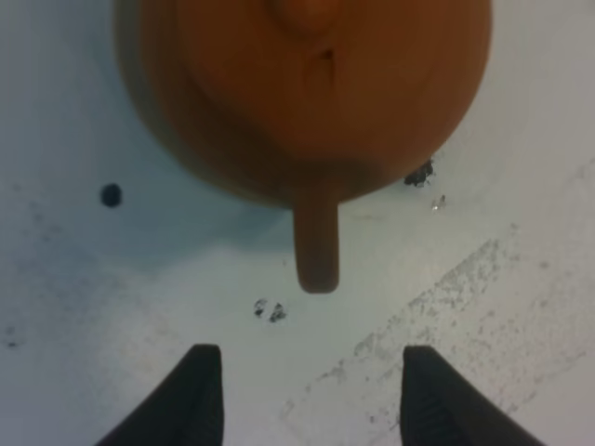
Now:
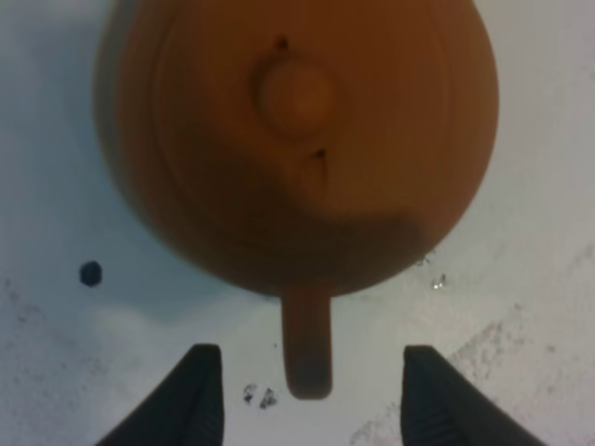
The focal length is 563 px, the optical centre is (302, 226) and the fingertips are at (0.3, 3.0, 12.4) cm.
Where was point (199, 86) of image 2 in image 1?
out of view
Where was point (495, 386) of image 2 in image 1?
[491, 301]
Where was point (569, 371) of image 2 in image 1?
[562, 286]
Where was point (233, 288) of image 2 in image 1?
[245, 204]
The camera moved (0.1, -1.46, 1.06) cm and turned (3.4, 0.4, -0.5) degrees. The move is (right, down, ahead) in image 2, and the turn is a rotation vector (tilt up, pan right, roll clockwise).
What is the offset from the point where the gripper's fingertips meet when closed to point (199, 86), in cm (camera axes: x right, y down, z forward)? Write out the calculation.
In image 1: out of view, so can't triangulate
Depth ≈ 10.4 cm
Right of the camera = (x - centre x) * depth / focal length = (199 - 302) * 10.4 / 563 = -1.9 cm
Down from the camera = (y - centre y) * depth / focal length = (86 - 226) * 10.4 / 563 = -2.6 cm
From the fingertips = (right, down, depth) - fingertips = (-1.9, -2.6, 10.4) - (0.3, 3.0, 12.4) = (-2.2, -5.6, -2.0) cm
Between the fingers? no
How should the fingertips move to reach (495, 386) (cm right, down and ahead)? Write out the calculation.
In image 1: (491, 301)
Lens distortion: small
Corrected for the turn = (491, 301) rotated by (-3.4, -0.4, 0.5) degrees = (488, 337)
Shift in y = 337 - 386 = -49 px
Pixels from centre = 337 - 226 = 111 px
Depth = (focal length * move down - pixels from centre * move ahead) / shift = (563 * (-1.46) - 111 * 1.06) / (-49) = (-821.98 - 117.66) / (-49) = -939.64 / (-49) = 19.2 cm
Right of the camera = (x - centre x) * depth / focal length = (495 - 302) * 19.2 / 563 = 6.6 cm
Down from the camera = (y - centre y) * depth / focal length = (386 - 226) * 19.2 / 563 = 5.5 cm
From the fingertips = (right, down, depth) - fingertips = (6.6, 5.5, 19.2) - (0.3, 3.0, 12.4) = (6.3, 2.5, 6.8) cm
Between the fingers? no
